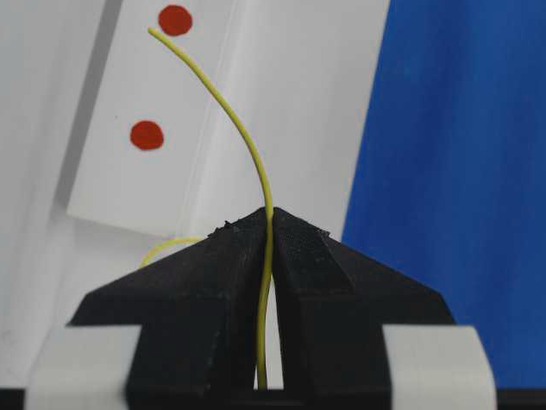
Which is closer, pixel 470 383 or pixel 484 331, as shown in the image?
pixel 470 383

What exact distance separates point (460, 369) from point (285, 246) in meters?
0.054

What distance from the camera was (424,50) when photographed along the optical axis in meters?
0.325

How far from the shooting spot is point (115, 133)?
276mm

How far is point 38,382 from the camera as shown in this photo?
0.209 feet

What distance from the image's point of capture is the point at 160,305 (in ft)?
0.243

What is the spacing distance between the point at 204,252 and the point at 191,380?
0.042m

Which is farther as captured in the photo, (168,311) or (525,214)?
(525,214)

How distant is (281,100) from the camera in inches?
12.09

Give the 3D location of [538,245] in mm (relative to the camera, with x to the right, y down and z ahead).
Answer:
(155, 24, 322)

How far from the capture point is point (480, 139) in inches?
12.79

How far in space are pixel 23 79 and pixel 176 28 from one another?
8.6 cm

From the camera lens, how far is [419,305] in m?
0.076

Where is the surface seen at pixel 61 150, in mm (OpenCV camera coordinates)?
(-112, -29, 289)

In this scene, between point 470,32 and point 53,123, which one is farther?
point 470,32

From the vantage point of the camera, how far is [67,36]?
29.2 centimetres

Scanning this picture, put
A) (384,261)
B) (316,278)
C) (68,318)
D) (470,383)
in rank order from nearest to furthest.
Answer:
(470,383) → (316,278) → (68,318) → (384,261)

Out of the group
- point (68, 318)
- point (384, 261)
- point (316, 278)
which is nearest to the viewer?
point (316, 278)

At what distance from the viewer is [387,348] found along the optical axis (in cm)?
6.9

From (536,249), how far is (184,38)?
232mm

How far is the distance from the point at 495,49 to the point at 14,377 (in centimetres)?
32.4

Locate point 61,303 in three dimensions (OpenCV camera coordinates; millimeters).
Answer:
(-110, 51, 284)

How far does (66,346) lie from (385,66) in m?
0.288
